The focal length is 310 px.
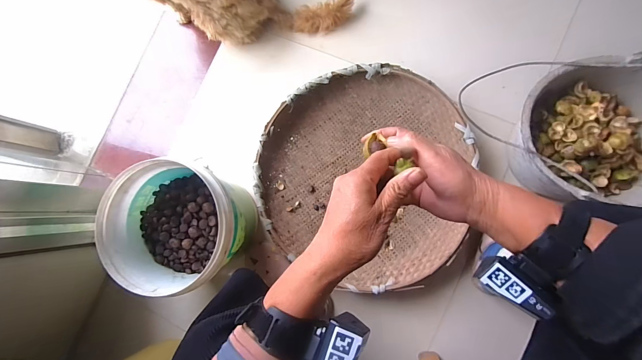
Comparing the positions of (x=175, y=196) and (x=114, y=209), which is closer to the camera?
(x=114, y=209)

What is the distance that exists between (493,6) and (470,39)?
0.375 feet

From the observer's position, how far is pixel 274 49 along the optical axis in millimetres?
842

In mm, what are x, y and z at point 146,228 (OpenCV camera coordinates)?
(-396, 109, 692)

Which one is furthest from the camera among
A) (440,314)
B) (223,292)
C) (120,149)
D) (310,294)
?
(120,149)

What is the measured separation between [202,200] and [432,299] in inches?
22.31

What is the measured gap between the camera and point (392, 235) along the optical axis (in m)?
0.721

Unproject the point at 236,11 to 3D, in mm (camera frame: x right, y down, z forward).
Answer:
(-203, -405, 732)

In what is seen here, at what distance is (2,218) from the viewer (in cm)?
64.1

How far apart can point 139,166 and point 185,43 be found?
489mm

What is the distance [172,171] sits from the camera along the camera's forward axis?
69.1 centimetres

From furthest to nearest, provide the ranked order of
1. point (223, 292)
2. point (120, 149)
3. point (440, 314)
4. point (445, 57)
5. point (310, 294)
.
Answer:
point (445, 57) > point (120, 149) > point (440, 314) > point (223, 292) > point (310, 294)

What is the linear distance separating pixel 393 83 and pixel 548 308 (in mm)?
565

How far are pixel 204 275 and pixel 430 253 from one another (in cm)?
46.5

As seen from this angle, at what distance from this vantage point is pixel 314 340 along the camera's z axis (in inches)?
10.23

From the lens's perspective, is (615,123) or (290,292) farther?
(615,123)

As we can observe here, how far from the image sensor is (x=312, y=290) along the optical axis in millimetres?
254

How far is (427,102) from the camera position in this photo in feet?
2.331

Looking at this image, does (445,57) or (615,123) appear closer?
(615,123)

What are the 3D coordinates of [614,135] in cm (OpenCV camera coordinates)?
(53.6, -8.1, 55.8)

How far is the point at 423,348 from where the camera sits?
707 millimetres

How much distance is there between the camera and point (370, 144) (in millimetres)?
345

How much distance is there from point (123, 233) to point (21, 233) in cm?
26.5
